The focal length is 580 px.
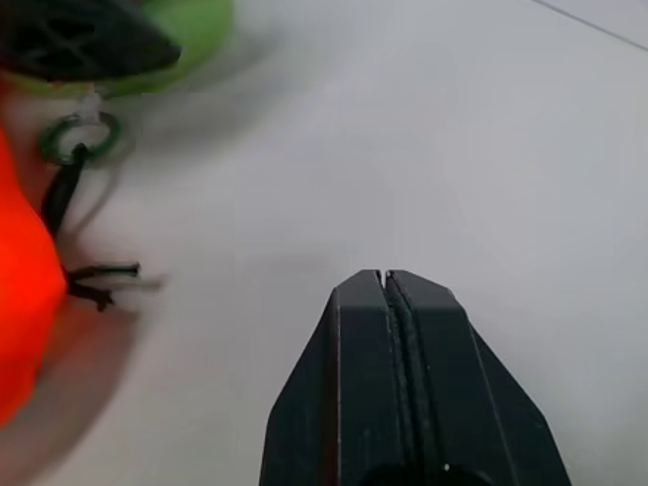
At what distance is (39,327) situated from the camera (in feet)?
0.36

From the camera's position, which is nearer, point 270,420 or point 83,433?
point 270,420

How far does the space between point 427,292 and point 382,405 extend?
0.02 metres

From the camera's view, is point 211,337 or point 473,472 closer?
point 473,472

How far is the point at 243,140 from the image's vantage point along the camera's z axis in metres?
0.18

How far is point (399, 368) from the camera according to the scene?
6.9 centimetres

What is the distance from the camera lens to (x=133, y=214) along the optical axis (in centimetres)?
15.5

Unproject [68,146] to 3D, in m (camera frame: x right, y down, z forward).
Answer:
(-0.074, -0.028, 0.168)

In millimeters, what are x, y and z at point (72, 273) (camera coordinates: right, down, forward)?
(-60, 7, 138)

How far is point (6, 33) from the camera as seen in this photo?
0.387 feet

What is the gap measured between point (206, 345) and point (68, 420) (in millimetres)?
32

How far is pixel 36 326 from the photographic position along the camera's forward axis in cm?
11.0

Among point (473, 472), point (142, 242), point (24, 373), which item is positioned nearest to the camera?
point (473, 472)

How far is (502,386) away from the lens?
6.7 centimetres

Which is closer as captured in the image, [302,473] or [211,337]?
[302,473]

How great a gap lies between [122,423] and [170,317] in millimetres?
27

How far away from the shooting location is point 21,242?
117 millimetres

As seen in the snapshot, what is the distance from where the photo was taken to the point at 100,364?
0.407ft

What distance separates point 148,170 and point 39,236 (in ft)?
0.17

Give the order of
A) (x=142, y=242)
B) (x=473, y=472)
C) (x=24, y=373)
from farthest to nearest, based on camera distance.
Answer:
1. (x=142, y=242)
2. (x=24, y=373)
3. (x=473, y=472)

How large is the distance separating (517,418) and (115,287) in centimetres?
10.3

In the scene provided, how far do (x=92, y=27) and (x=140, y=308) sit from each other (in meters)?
0.06

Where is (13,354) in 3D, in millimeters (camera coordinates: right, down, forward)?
(-58, 21, 106)
